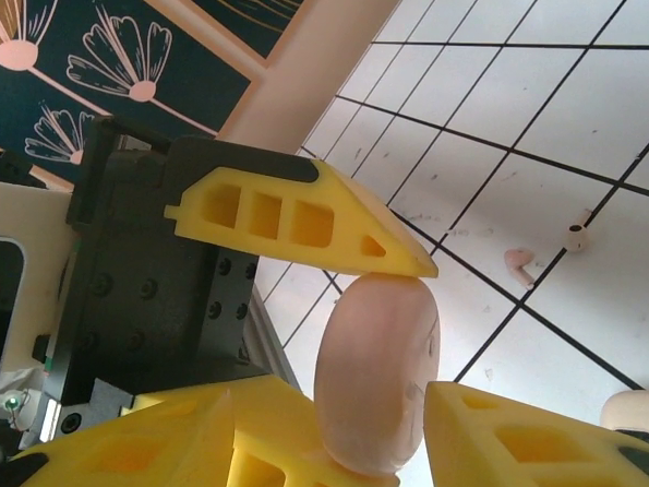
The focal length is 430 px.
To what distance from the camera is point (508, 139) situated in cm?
37.4

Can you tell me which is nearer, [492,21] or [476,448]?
[476,448]

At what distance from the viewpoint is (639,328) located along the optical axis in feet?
0.778

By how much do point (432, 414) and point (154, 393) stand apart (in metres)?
0.075

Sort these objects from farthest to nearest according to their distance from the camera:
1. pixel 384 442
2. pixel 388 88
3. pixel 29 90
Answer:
pixel 29 90, pixel 388 88, pixel 384 442

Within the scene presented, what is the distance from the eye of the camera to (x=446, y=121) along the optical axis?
452mm

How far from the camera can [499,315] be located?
30.5 cm

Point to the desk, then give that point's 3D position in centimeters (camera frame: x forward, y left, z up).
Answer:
(579,79), at (34.5, -20.4, 13.1)

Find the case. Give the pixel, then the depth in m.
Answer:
[374, 352], 0.090 m

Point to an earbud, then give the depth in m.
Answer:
(572, 238), 0.278 m

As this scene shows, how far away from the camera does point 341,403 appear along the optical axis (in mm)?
92

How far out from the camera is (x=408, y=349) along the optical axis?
93 millimetres

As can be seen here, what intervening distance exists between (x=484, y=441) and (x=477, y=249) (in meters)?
0.300

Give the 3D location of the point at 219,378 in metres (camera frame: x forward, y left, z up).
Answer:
(0.136, 0.033, -0.043)

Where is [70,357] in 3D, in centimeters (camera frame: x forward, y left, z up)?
(11.4, 6.9, -3.1)

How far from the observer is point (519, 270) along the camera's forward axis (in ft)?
1.007

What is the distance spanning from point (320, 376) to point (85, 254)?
0.237ft

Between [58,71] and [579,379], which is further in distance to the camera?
[58,71]

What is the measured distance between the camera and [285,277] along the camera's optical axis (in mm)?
567

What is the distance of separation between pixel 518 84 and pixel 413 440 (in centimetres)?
38.5
